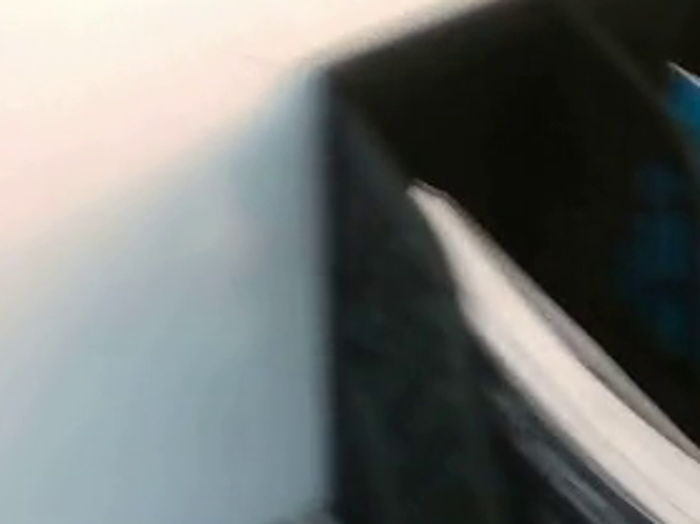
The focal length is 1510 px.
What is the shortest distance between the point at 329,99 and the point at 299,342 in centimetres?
13.3

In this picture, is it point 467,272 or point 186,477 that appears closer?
point 467,272

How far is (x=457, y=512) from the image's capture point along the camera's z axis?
529 mm

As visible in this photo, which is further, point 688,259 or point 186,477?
point 186,477

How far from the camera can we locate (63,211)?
0.447 m

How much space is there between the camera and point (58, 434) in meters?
0.525

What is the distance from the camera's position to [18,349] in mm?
480

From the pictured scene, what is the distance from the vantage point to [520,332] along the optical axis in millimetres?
427

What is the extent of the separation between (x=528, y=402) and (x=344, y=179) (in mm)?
103

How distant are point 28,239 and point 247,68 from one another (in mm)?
80

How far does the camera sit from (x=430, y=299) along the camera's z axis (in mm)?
466

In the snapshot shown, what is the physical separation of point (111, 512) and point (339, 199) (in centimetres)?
16.7

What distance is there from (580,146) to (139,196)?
0.148 metres

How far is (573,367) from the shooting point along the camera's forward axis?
0.421 meters

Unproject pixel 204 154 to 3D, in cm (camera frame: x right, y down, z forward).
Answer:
(-4.4, -3.3, 46.4)

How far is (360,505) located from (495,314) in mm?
225

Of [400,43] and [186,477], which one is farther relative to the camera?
[186,477]

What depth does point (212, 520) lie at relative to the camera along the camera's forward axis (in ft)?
2.067

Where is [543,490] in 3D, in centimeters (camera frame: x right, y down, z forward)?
(5.8, 6.9, 45.2)

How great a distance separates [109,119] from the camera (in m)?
0.431

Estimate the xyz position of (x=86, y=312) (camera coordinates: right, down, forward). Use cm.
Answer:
(-8.3, 1.6, 48.6)
